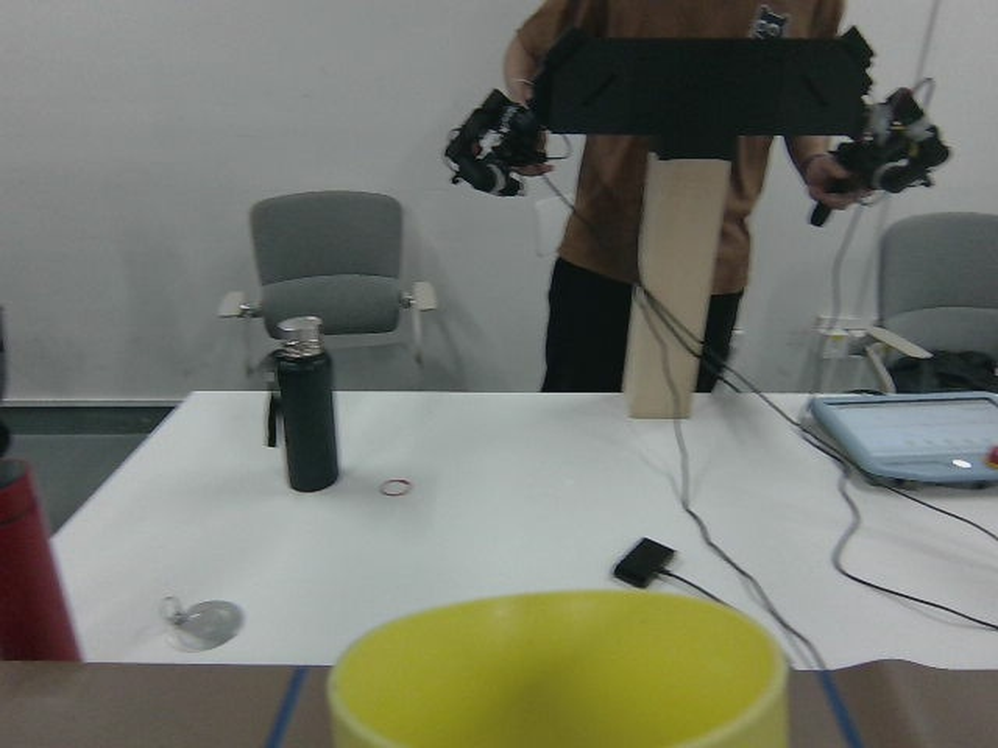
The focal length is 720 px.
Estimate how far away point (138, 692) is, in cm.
53.9
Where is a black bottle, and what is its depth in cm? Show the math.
Location: (309, 405)
Edge pixels: (299, 317), (313, 489)
Size in the image = sqrt((313 - 299)**2 + (489 - 317)**2) = 173 px
Actual size ~ 20.5 cm
Depth = focal length * actual size / size in the image = 720 * 20.5 / 173 = 85.3 cm
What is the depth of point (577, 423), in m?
1.019
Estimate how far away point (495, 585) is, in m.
0.720
